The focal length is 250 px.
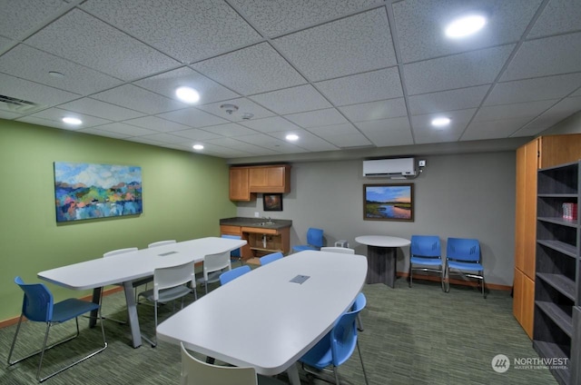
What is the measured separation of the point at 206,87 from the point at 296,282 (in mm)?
1849

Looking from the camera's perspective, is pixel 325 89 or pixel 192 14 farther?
pixel 325 89

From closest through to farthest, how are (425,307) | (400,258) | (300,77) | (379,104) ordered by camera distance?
1. (300,77)
2. (379,104)
3. (425,307)
4. (400,258)

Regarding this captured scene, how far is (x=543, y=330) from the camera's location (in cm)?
256

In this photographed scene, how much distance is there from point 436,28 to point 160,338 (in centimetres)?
225

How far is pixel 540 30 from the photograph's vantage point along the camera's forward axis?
1.29 m

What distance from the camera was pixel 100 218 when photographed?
390 cm

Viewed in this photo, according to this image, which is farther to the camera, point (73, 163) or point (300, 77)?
point (73, 163)

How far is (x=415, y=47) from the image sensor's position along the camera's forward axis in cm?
146

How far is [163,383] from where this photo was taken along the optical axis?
2.15m

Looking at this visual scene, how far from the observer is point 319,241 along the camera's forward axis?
5.38 meters

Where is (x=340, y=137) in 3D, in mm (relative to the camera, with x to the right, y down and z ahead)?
(783, -853, 3877)

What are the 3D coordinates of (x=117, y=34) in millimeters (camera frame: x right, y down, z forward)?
(-935, -857, 1350)

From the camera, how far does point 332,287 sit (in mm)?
2129

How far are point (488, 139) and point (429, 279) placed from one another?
104 inches

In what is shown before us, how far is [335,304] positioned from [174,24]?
6.45ft

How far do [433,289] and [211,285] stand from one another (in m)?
3.82

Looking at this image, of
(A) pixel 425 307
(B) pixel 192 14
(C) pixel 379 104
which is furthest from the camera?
(A) pixel 425 307

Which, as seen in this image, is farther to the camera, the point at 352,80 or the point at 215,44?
the point at 352,80

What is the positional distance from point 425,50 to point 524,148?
2427mm

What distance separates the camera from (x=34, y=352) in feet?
8.32

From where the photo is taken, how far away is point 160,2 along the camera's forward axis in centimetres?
113

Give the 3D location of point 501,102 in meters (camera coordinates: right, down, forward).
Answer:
(1.98, -0.85, 2.34)
